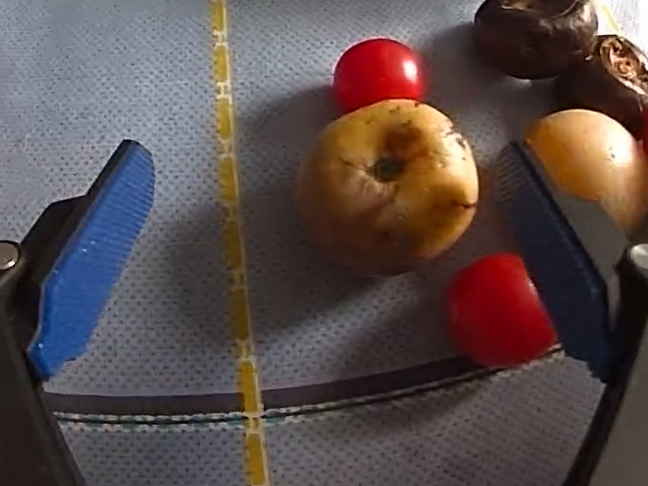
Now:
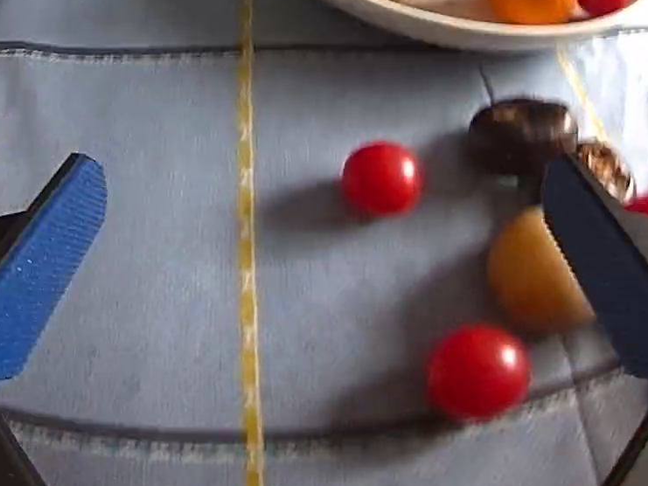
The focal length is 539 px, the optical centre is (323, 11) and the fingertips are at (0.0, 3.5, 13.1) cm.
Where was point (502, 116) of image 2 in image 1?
[512, 8]
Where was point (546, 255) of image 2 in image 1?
[581, 161]
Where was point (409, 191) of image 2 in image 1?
[412, 95]
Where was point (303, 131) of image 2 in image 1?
[286, 33]
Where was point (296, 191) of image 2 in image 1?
[283, 102]
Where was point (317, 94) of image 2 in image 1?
out of view
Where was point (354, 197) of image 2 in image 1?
[349, 104]
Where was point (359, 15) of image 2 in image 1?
out of view
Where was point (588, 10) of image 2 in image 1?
out of view
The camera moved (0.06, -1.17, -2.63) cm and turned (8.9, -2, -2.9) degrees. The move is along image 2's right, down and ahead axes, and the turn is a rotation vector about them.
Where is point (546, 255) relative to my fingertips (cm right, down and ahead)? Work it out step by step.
Match in image 1: (581, 161)
Lens distortion: too large to triangulate
Depth: about 14.5 cm
Right of the camera: about 6.9 cm
Down from the camera: about 7.6 cm
From the fingertips = (right, down, depth) - fingertips = (6.9, 7.6, 14.5) - (0.0, 3.5, 13.1) = (6.9, 4.1, 1.4) cm
Between the fingers? no
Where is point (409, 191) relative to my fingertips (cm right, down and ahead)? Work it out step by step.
Match in image 1: (412, 95)
Lens distortion: too large to triangulate
Depth: about 17.6 cm
Right of the camera: about 3.0 cm
Down from the camera: about 6.2 cm
From the fingertips = (right, down, depth) - fingertips = (3.0, 6.2, 17.6) - (0.0, 3.5, 13.1) = (3.0, 2.7, 4.5) cm
Between the fingers? no
